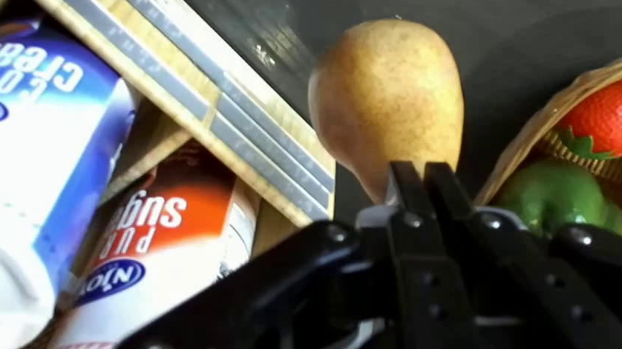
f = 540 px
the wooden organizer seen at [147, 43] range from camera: 26.4 cm
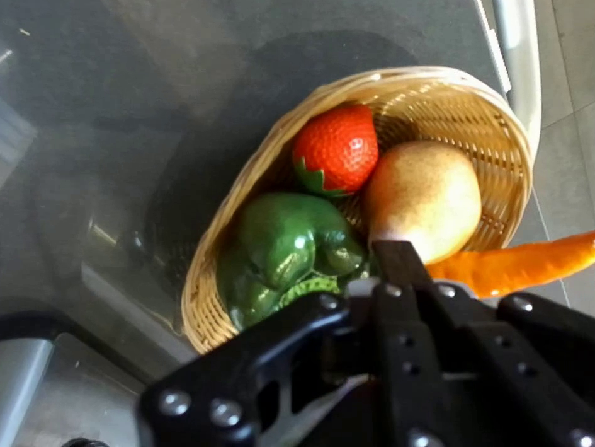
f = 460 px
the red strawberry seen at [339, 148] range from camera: 21.9 cm
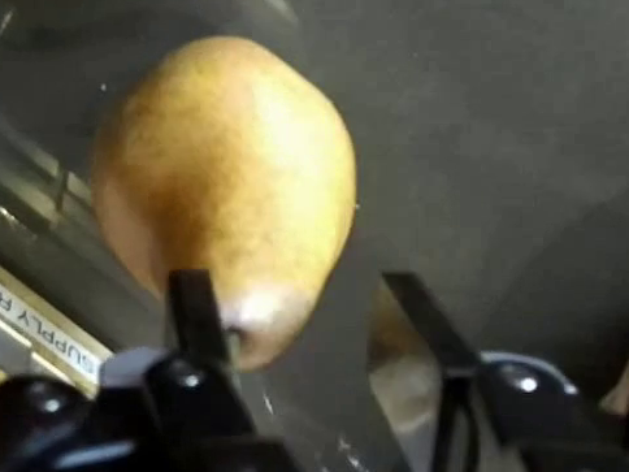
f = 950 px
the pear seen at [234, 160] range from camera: 18.9 cm
